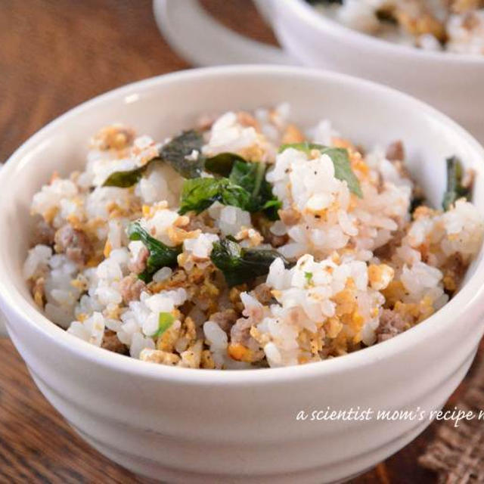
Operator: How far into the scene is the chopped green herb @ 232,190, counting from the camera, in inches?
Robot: approx. 13.7 inches
